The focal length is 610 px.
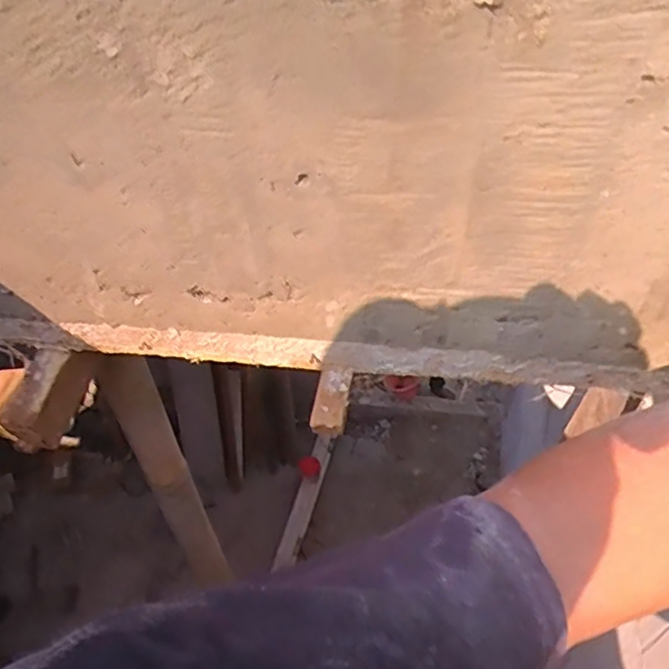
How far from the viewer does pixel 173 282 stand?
1.495ft

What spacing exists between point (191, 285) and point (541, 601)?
317mm

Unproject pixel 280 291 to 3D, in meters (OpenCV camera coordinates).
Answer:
(-0.039, -0.032, 0.442)

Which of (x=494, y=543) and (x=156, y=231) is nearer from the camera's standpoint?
(x=494, y=543)

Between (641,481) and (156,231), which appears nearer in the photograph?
(641,481)

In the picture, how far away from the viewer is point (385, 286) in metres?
0.419

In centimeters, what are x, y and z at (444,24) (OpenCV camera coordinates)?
(5.2, -14.5, 28.3)

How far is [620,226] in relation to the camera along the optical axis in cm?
35.1

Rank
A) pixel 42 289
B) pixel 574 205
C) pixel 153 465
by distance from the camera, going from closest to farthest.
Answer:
pixel 574 205 < pixel 42 289 < pixel 153 465

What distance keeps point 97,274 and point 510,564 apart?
1.169 ft

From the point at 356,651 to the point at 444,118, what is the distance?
0.835 ft

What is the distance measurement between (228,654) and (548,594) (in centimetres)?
13.6

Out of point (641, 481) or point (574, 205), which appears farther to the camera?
point (574, 205)

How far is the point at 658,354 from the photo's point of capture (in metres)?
0.424

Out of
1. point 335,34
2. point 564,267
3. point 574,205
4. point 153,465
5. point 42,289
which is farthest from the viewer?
point 153,465

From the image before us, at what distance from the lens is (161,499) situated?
2.848 ft

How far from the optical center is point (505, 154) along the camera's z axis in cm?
32.8

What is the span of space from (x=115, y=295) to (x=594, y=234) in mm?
346

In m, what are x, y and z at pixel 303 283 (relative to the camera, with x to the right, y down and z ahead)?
(-0.022, -0.037, 0.434)

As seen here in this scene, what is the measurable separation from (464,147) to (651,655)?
1.138 metres

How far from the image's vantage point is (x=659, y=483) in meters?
0.259

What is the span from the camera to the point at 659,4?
26.3cm

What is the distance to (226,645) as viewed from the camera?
0.203 metres
